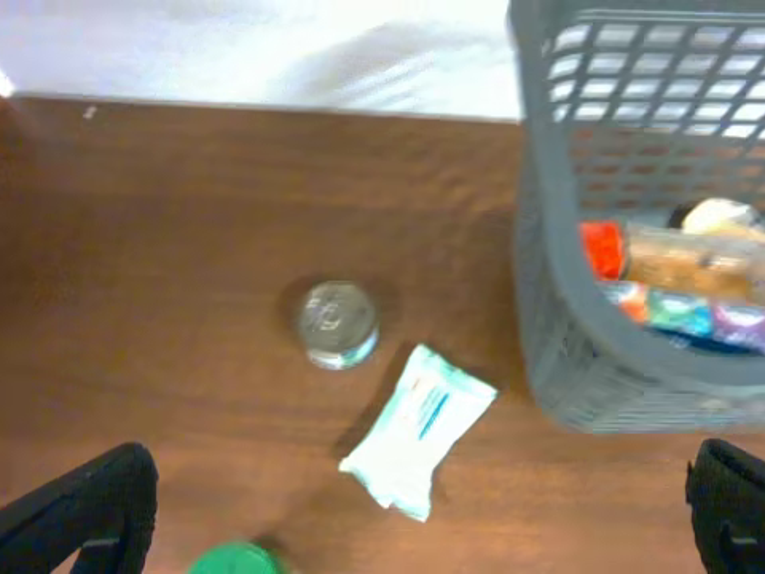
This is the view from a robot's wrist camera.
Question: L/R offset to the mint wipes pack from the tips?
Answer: Right 0.001 m.

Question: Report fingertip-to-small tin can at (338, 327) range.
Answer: Approx. 0.393 m.

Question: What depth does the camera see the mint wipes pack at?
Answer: Approx. 0.453 m.

